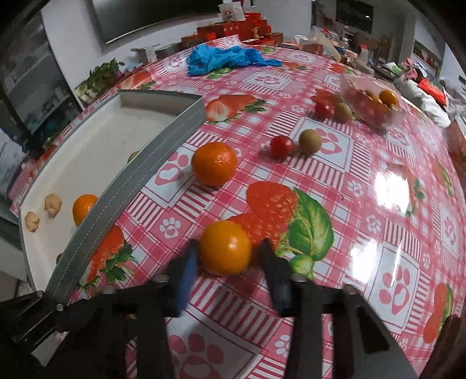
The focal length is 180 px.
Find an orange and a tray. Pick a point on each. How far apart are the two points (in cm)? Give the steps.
Orange: pixel (214, 162), depth ~ 13.5 cm
Tray: pixel (153, 123), depth ~ 21.5 cm
Difference across the image ~ 12.0 cm
Depth difference = 21.5 - 13.5 = 8.0 cm
Straight-line distance = sqrt(difference across the image**2 + depth difference**2) = sqrt(12.0**2 + 8.0**2) = 14.4 cm
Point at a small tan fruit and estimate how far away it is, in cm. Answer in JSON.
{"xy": [309, 138], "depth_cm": 15.1}
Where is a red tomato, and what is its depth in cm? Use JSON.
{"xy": [282, 145], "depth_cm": 15.3}
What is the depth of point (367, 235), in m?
0.118
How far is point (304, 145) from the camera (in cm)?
15.7
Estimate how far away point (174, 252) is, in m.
0.131
